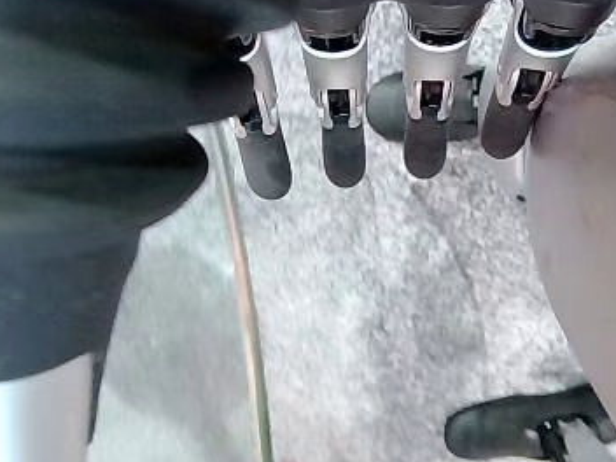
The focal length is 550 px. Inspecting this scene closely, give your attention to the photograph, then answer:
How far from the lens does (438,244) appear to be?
581 millimetres

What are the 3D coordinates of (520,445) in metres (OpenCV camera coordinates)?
(0.230, 0.232, 0.559)

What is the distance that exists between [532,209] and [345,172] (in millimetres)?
53

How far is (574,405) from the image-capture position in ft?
1.807

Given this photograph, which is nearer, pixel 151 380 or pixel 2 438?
pixel 2 438

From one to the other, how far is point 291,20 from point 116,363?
69.0cm

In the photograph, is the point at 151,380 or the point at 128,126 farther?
the point at 151,380

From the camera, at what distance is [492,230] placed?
1.862ft

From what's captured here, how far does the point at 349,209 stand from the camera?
1.947ft

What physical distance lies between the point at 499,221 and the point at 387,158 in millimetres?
134

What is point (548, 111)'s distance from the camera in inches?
4.66

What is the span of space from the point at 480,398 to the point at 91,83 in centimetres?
62.7

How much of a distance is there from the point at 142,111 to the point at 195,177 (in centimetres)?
1.2

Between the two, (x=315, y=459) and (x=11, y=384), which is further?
(x=315, y=459)

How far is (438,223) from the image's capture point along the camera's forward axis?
0.576 meters

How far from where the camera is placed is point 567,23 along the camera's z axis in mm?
91

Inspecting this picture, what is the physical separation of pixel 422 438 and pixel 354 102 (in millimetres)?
571

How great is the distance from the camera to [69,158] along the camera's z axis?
0.052 meters

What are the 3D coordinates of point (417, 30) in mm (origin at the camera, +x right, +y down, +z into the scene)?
(20, -36, 106)

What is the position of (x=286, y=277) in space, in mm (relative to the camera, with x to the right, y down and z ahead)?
(-23, 53, 626)

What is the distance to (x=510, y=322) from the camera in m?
0.581
